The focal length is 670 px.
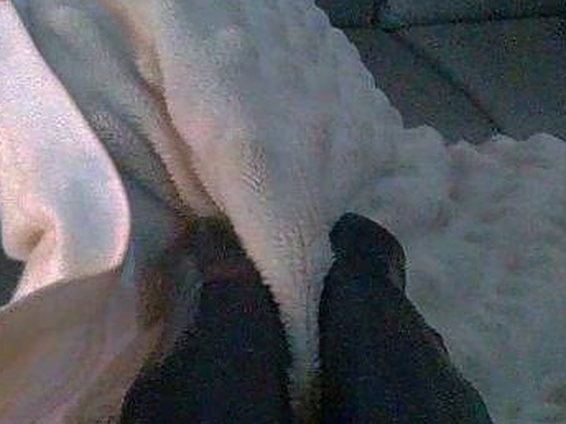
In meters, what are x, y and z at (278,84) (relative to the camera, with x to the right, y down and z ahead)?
(-0.001, -0.020, 0.104)

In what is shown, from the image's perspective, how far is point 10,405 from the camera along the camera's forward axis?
79 mm

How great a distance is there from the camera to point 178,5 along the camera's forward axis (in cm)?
10.4

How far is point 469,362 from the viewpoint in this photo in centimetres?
9.9

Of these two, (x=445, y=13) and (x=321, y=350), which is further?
(x=445, y=13)

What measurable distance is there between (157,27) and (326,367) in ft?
0.198

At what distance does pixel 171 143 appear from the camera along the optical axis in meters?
0.098

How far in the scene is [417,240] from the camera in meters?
0.117

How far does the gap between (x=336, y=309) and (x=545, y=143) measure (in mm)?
97

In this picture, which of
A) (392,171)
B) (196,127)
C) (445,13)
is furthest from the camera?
(445,13)

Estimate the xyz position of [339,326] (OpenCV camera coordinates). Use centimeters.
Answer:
(0.6, 1.2, 7.0)

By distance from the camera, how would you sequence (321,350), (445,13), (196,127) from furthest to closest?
(445,13) → (196,127) → (321,350)

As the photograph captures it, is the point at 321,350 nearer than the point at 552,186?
Yes

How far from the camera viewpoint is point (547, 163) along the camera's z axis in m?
0.145

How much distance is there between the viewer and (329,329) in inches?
2.77

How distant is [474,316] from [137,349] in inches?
2.11

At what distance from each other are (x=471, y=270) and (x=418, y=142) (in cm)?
2.8

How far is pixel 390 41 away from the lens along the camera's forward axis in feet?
2.928

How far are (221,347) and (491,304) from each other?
6.1 cm

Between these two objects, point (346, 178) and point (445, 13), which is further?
point (445, 13)

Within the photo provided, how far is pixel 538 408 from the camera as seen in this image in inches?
3.72

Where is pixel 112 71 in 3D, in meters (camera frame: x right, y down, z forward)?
(-0.027, -0.022, 0.104)

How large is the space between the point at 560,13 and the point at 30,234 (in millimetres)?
1006
